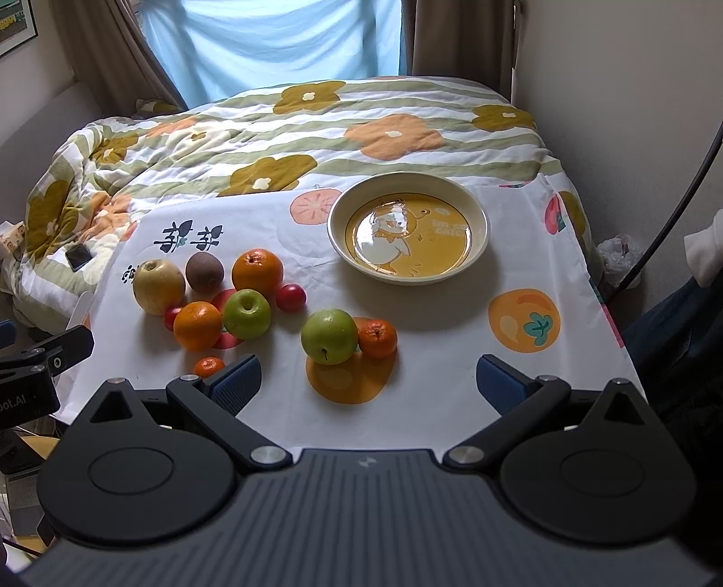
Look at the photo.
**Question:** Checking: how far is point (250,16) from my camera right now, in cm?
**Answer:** 118.2

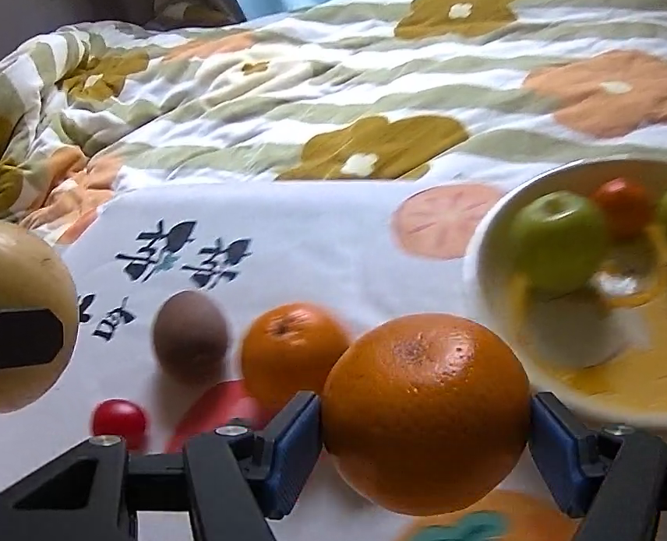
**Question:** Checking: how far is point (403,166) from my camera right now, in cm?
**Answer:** 77.8

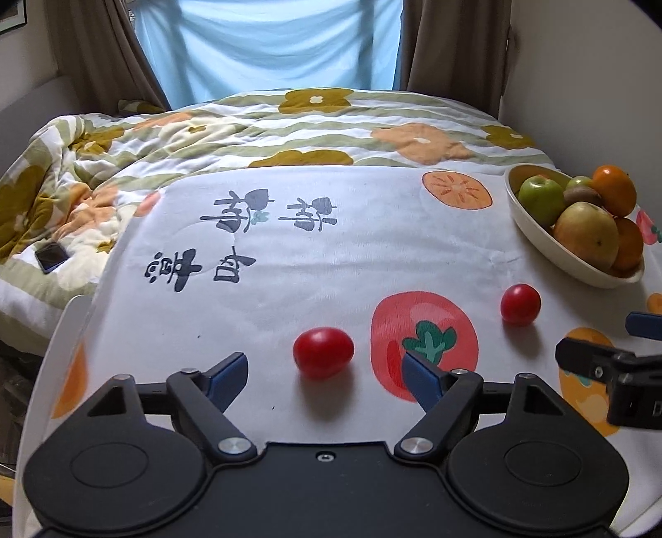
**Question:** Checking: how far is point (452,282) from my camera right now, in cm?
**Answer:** 22.5

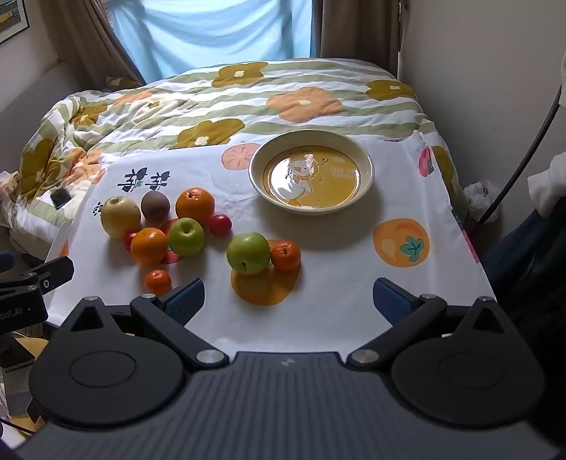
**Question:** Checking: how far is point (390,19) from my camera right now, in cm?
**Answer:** 108.0

